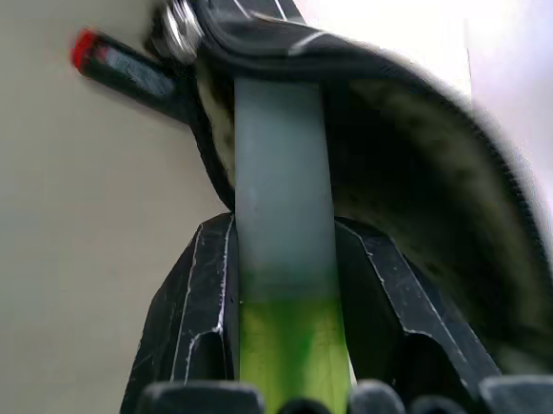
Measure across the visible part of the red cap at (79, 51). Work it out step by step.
Actual size: about 1.6 cm
Endpoints: (74, 64), (90, 30)
Size in pixels = sqrt((90 - 74)^2 + (64 - 30)^2) = 38 px
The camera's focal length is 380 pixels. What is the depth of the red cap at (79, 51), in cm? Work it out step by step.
Distance from the camera = focal length * actual size / size in pixels = 380 * 1.6 / 38 = 16.0 cm
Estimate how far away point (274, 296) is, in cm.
8.1
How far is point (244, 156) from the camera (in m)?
0.091
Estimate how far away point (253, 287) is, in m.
0.082
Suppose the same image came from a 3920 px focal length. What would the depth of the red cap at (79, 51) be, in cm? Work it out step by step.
Distance from the camera = focal length * actual size / size in pixels = 3920 * 1.6 / 38 = 165.1 cm
